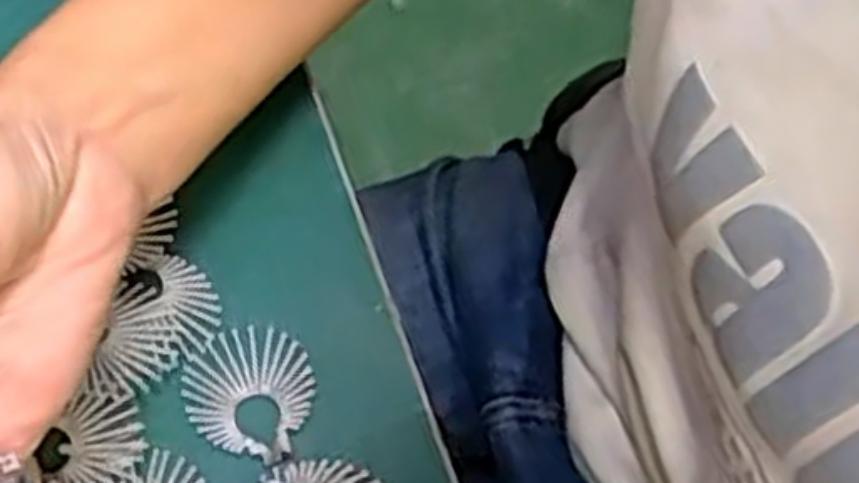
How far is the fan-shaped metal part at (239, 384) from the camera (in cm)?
36.2
